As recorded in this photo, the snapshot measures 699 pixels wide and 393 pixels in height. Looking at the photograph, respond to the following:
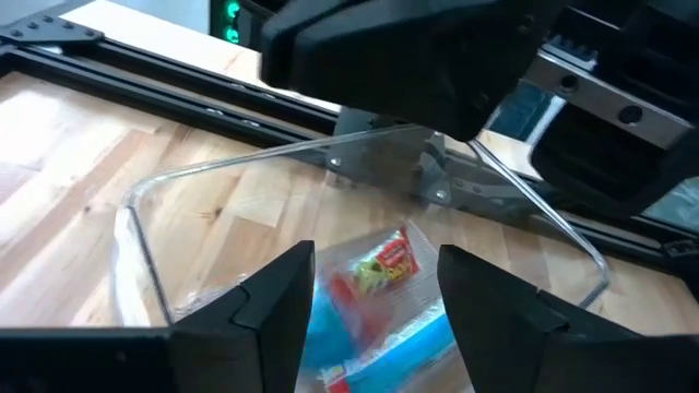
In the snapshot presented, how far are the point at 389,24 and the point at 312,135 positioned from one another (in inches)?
11.31

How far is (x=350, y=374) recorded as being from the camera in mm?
207

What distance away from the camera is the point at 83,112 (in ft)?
1.042

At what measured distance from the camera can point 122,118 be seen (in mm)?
326

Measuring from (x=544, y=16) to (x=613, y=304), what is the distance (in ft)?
1.134

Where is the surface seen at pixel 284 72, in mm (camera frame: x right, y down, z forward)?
(-16, -30, 83)

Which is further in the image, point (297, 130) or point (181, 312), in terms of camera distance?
point (297, 130)

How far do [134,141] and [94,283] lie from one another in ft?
0.461

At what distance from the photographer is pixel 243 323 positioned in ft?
0.193

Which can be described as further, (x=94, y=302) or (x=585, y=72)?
(x=94, y=302)

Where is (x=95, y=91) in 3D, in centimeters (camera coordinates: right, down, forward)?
(-24.6, -10.4, 33.4)

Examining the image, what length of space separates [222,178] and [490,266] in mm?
270

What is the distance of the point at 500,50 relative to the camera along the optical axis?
0.338 ft

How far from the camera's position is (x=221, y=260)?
25.7 centimetres

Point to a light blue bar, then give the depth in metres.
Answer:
(376,348), 0.225 metres

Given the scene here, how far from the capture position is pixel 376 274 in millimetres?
249

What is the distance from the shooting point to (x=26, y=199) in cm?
24.9

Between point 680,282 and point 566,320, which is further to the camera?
point 680,282
